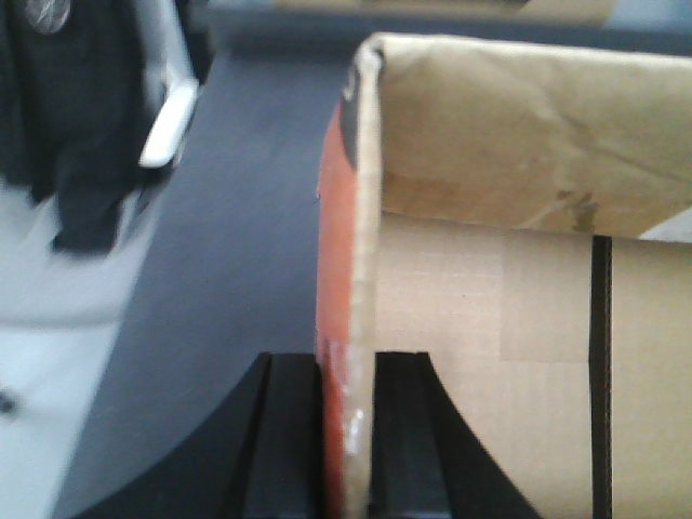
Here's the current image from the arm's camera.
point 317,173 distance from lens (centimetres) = 65.9
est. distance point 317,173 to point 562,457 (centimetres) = 45.5
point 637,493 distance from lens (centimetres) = 27.0
